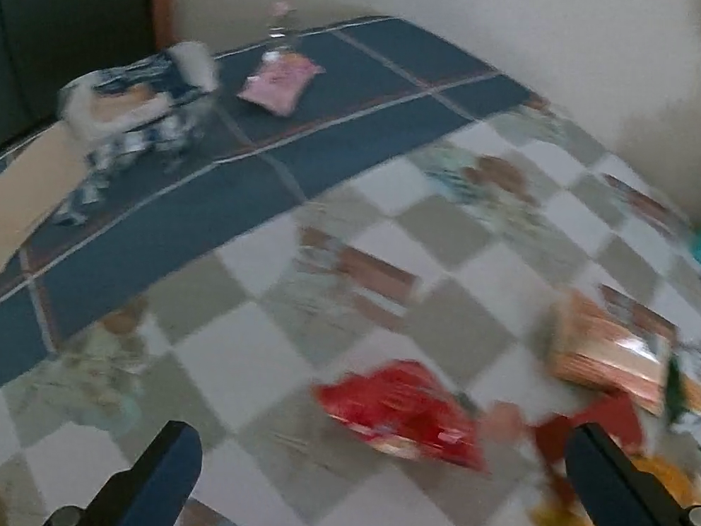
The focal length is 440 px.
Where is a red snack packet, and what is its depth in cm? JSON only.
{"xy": [400, 410], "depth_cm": 19.0}
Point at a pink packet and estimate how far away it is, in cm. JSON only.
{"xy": [278, 85], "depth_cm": 36.1}
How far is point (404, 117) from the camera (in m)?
0.408
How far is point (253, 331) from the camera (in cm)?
25.8
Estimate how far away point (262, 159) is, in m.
0.341
